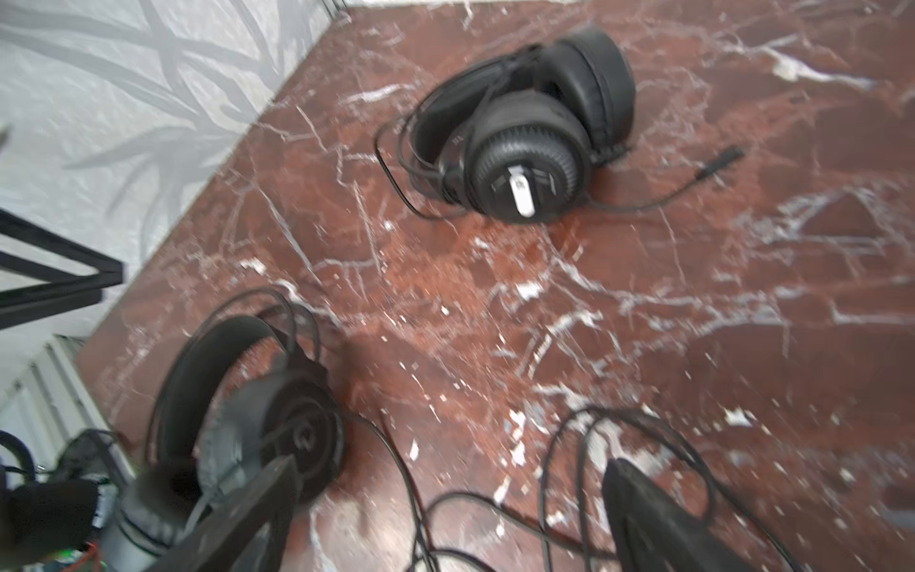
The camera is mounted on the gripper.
Operator: To drag a cursor across this photo from the headphones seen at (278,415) to the smooth earcup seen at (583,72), which way would you move the mouse, left or right? Answer in JSON.
Robot: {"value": "right"}
Operator: In pixel coordinates with the origin at the top-left and y increasing downward, which has the larger y value: the headphones or the headset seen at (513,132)? Answer in JSON.
Robot: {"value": "the headphones"}
Operator: If x increases rightward in the image, is the image x of the headphones minus the image x of the smooth earcup positive or negative? Answer in JSON.
Robot: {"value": "negative"}
Operator: If each object's y is its pixel distance from the top edge of the image, which is nearer zero, the headset or the headphones? Answer in JSON.
Robot: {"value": "the headset"}
Operator: Is 'go left' good advice for getting the gripper to the headset, judging by the camera view? Answer in JSON.
Robot: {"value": "no"}
